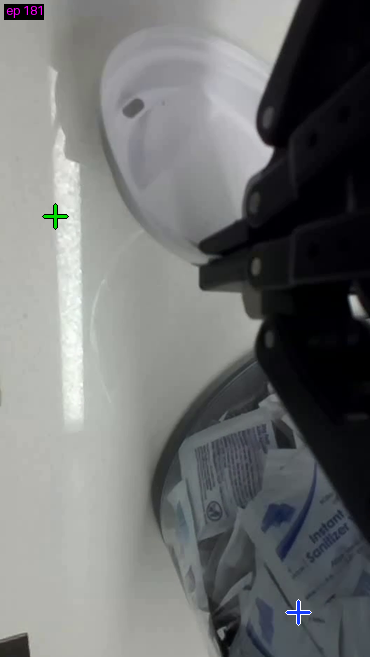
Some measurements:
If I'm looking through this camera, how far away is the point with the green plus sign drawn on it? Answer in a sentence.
The depth is 20.5 centimeters.
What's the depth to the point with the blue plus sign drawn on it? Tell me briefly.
Estimated at 18.2 centimeters.
